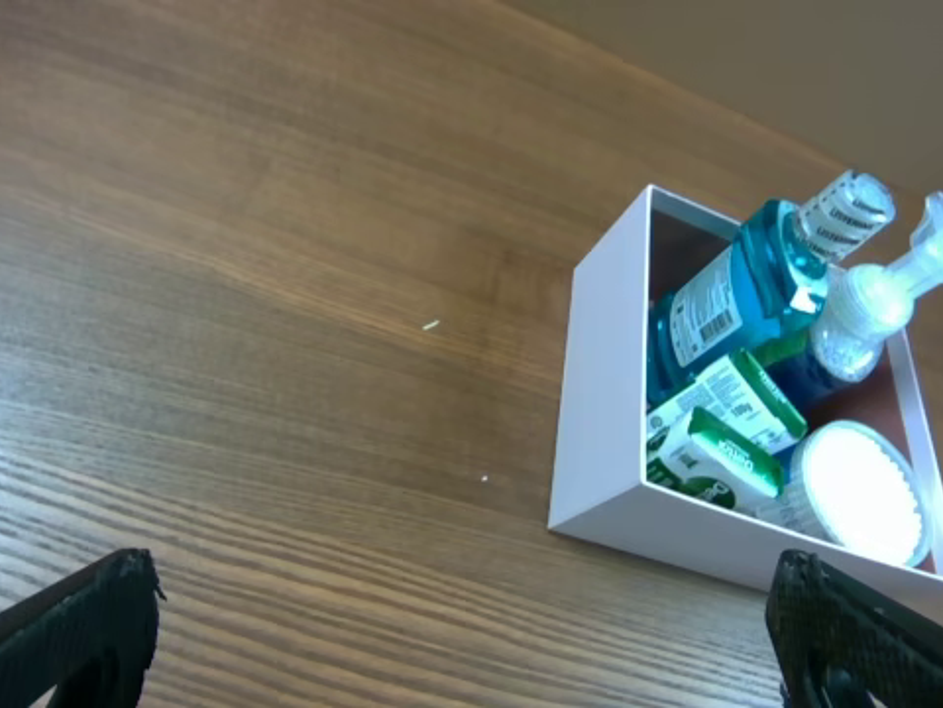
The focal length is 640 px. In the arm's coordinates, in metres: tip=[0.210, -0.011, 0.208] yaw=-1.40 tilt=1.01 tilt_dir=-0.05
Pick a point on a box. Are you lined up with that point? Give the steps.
Box: at (611, 510)
Spot straight below the gripper: (290, 664)
Error right in the picture ≈ 0.138 m
Error up in the picture ≈ 0.070 m
Picture right, in the arm's axes = (cos(yaw), sin(yaw)) = (cos(-1.40), sin(-1.40)) = (0.170, -0.985)
Picture up, in the arm's axes = (-sin(yaw), cos(yaw)) = (0.985, 0.170)
Move = error right × picture right + error up × picture up = 0.138 × (0.170, -0.985) + 0.070 × (0.985, 0.170) = (0.092, -0.124) m
New position = tip + move = (0.210, -0.011) + (0.092, -0.124) = (0.302, -0.135) m
Length of the move = √(0.092² + (-0.124)²) = 0.154 m
Lined up (within 0.02 m)? 0.154 ≥ 0.02, so no
